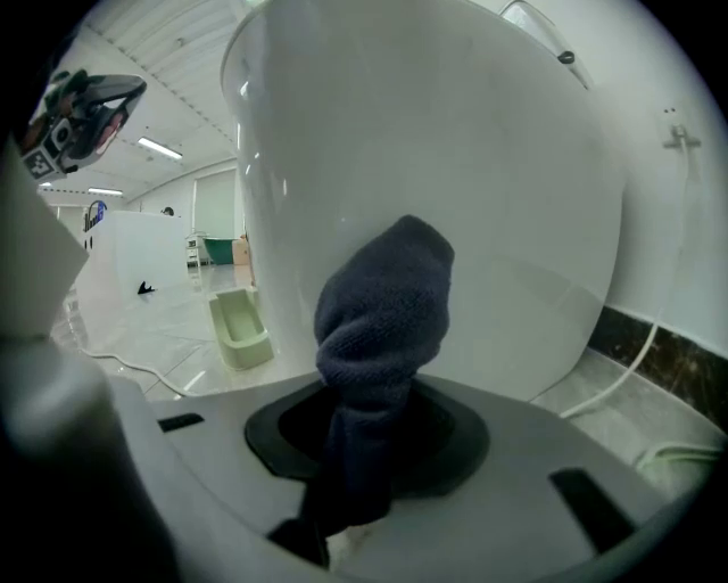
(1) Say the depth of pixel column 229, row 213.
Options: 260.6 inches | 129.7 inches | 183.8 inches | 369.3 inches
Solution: 129.7 inches
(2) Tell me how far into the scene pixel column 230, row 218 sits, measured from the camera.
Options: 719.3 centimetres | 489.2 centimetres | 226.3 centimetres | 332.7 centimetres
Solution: 332.7 centimetres
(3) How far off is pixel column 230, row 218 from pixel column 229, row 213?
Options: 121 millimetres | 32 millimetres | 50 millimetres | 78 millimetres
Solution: 121 millimetres
